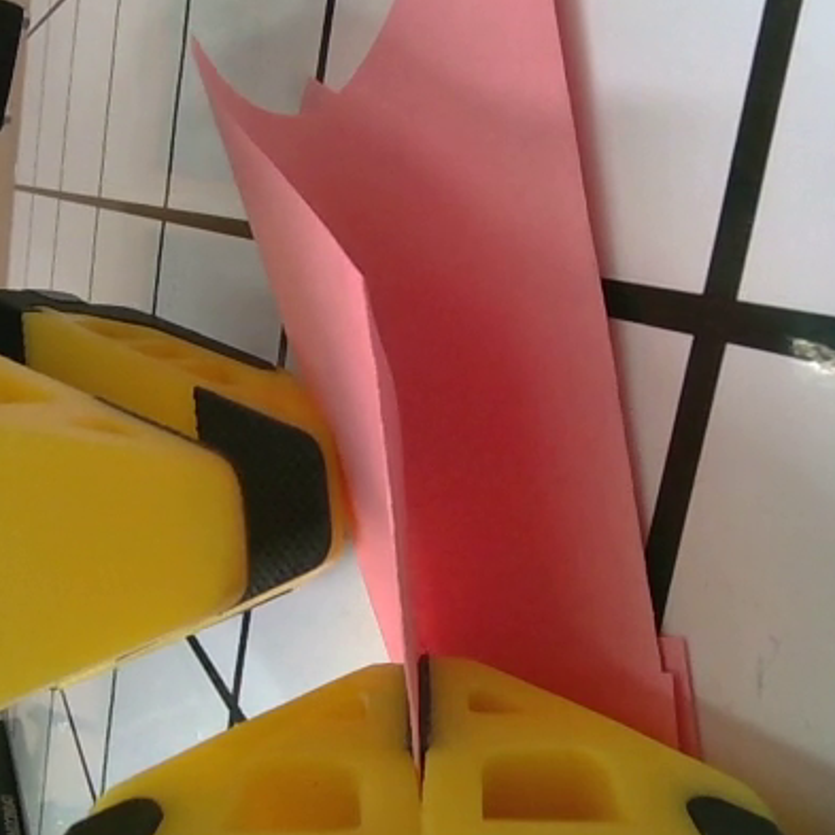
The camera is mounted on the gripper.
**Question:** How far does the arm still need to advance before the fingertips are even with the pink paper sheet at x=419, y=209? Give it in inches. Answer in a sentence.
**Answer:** Depth-wise, along the approach, the pink paper sheet at x=419, y=209 lies in front of the fingers by 1.9 in.

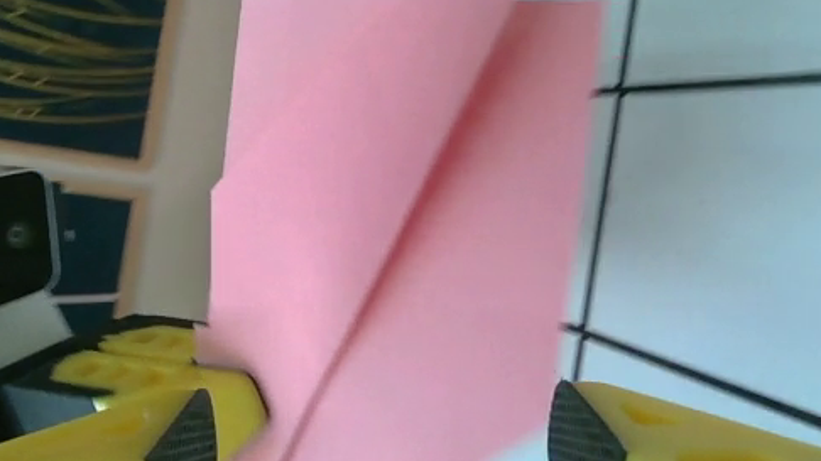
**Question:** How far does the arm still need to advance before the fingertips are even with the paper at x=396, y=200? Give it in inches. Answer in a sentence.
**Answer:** Depth-wise, along the approach, the paper at x=396, y=200 lies in front of the fingers by 2.7 in.

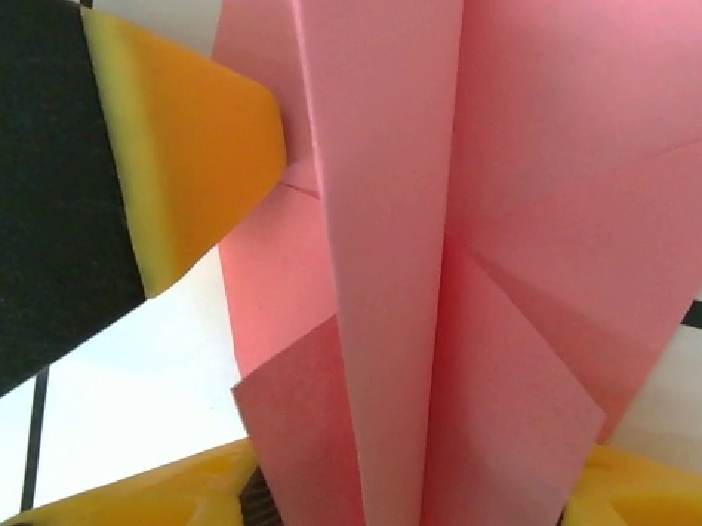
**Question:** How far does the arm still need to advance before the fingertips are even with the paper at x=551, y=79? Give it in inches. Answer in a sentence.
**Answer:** Depth-wise, along the approach, the paper at x=551, y=79 lies in front of the fingers by 0.8 in.

